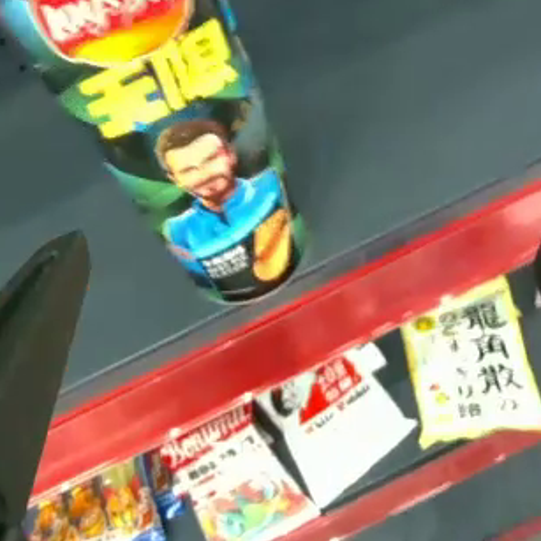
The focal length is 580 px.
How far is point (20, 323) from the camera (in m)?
0.098
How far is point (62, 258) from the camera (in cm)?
11.5
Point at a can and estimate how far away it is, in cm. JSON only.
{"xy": [118, 22], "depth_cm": 16.6}
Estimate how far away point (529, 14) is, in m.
0.340
